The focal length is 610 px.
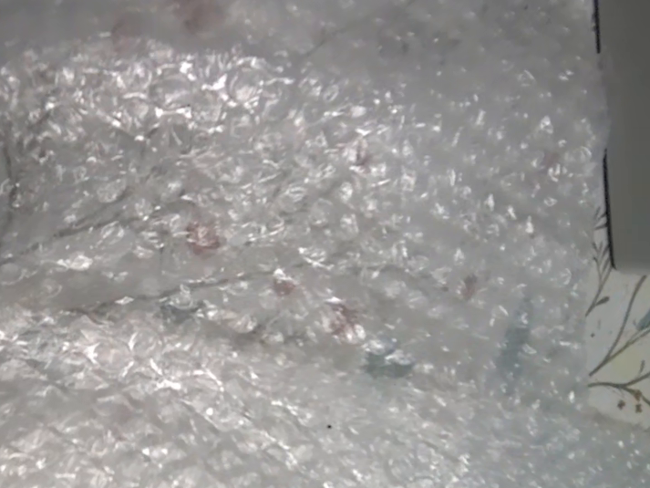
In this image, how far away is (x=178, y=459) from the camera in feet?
0.559

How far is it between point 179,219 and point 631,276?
19.5 cm

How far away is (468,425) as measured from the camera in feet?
0.785

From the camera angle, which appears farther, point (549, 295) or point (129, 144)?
point (549, 295)

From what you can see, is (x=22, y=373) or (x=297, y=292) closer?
(x=22, y=373)

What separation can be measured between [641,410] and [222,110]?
218 millimetres

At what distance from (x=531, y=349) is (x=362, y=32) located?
0.123 metres

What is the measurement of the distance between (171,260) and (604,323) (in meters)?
0.185

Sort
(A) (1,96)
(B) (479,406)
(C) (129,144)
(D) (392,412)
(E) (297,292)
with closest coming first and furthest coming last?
(A) (1,96), (C) (129,144), (E) (297,292), (D) (392,412), (B) (479,406)

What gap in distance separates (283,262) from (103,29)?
81 millimetres

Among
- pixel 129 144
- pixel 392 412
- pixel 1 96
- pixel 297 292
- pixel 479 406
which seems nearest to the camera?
pixel 1 96

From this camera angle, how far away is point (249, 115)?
0.590ft

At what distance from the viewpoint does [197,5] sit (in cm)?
16.8

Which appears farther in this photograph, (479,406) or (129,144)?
(479,406)

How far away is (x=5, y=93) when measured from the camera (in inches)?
5.37

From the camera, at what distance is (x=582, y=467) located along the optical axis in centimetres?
27.2

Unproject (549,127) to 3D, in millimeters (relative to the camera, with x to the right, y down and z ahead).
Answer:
(69, -36, 250)

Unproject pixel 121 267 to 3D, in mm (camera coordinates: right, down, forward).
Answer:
(-53, 6, 157)

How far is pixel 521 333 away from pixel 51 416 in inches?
6.75

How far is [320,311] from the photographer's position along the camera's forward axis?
0.654 ft

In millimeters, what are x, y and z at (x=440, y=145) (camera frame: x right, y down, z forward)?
(32, -29, 224)

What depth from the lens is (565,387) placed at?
0.868 feet

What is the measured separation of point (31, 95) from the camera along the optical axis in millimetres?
141
